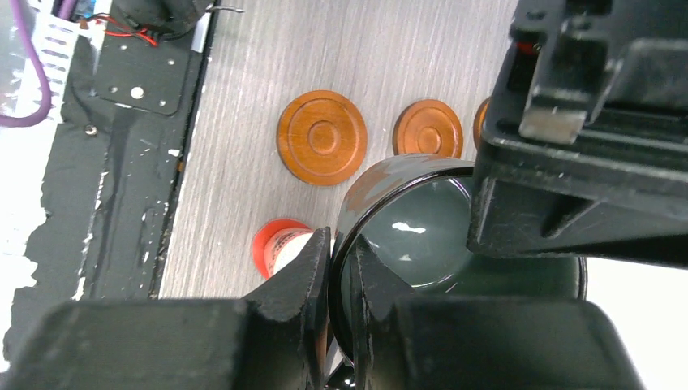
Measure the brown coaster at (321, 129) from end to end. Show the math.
Physical span ≈ 10.7 cm
Endpoints: (322, 90), (322, 184)
Span in the image = 184 − 90 = 94 px
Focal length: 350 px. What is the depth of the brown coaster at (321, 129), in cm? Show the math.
Distance = focal length × physical span / span in the image = 350 × 10.7 / 94 = 39.8 cm
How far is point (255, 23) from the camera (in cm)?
37.1
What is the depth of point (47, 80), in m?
0.297
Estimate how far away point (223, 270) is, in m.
0.379
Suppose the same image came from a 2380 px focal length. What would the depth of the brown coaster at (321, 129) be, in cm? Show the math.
Distance = focal length × physical span / span in the image = 2380 × 10.7 / 94 = 270.9 cm
